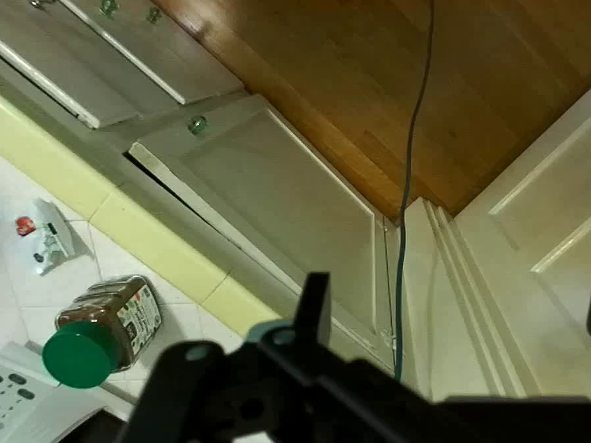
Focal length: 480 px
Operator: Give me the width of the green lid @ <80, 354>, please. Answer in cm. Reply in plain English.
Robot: For the green lid @ <80, 354>, the width is 6.6 centimeters.
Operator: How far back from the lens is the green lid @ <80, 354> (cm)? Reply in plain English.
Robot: The green lid @ <80, 354> lies at roughly 46.9 centimeters from the camera.
